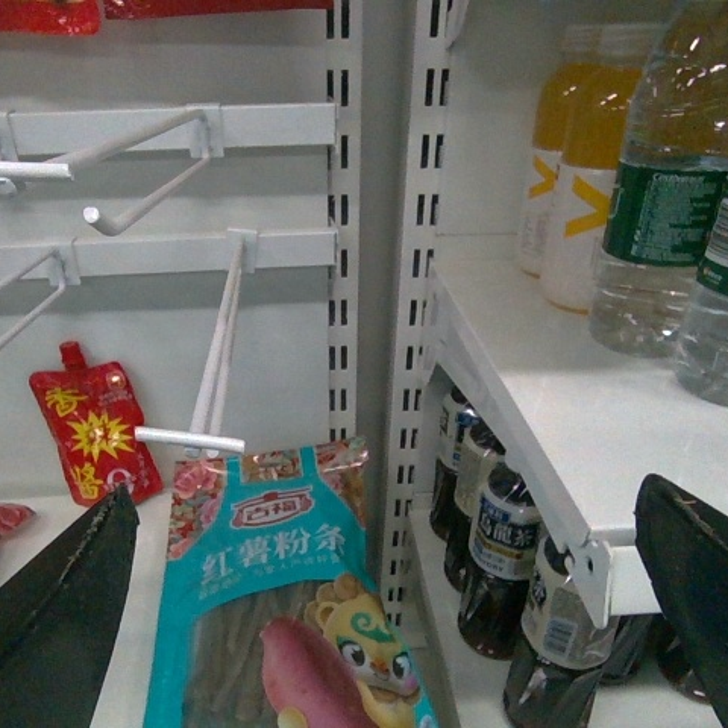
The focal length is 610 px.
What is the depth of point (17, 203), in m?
0.483
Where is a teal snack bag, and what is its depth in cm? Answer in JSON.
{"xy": [285, 607], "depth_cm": 45.0}
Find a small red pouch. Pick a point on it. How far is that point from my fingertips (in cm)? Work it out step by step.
Where the fingertips would meet: at (383, 515), depth ≈ 10.0 cm
Small red pouch: at (90, 425), depth ≈ 58.3 cm
Forward = object depth - fingertip depth = 58.3 - 10.0 = 48.3 cm
Right of the fingertips ≈ -24.0 cm
Down from the fingertips ≈ 2.3 cm
Distance = sqrt(forward^2 + right^2 + down^2) = sqrt(48.3^2 + (-24.0)^2 + 2.3^2) = 54.0 cm
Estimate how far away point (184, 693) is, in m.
0.415
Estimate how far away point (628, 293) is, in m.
0.374
